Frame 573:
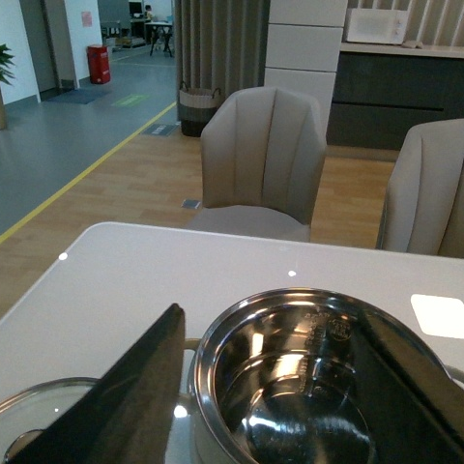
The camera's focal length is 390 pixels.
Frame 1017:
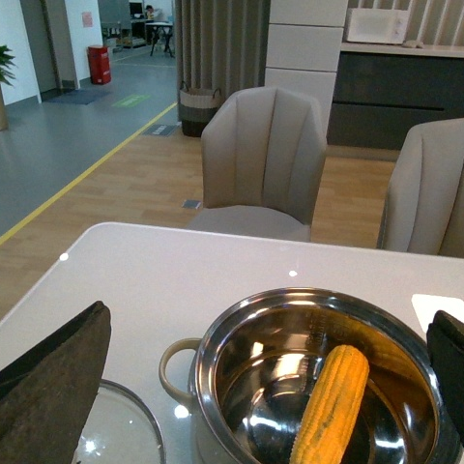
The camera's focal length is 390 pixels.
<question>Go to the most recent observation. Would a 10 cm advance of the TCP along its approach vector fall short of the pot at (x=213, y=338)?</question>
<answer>Yes.</answer>
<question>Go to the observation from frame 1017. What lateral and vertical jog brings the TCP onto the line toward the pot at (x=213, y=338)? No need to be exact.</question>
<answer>Left 3 cm, then down 21 cm.</answer>
